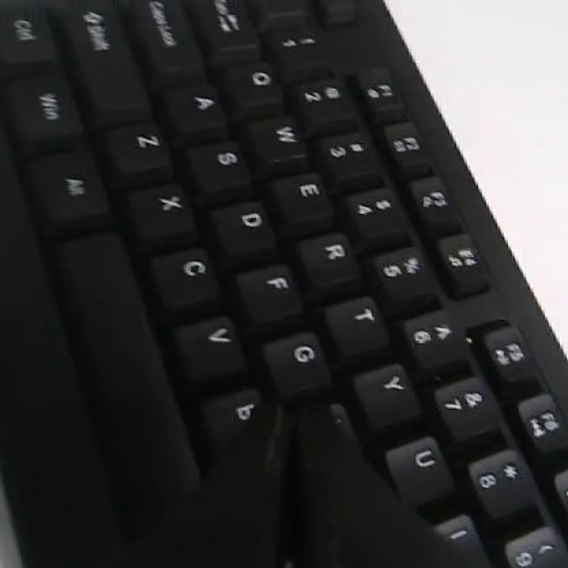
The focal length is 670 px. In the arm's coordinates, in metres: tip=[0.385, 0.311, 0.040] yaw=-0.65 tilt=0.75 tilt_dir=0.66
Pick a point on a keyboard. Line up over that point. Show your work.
Keyboard: pixel (218, 214)
Where the gripper would land: (249, 500)
Gap right in the picture ≈ -0.010 m
Gap up in the picture ≈ 0.071 m
Picture right, in the arm's axes = (cos(yaw), sin(yaw)) = (cos(-0.65), sin(-0.65)) = (0.796, -0.605)
Picture up, in the arm's axes = (-sin(yaw), cos(yaw)) = (0.605, 0.796)
Move = gap right · picture right + gap up · picture up = -0.010 · (0.796, -0.605) + 0.071 · (0.605, 0.796) = (0.035, 0.063) m
Target = tip + move = (0.385, 0.311) + (0.035, 0.063) = (0.420, 0.374) m
Distance to move = √(0.035² + 0.063²) = 0.072 m
Already lined up (within 0.02 m)? 0.072 ≥ 0.02, so no
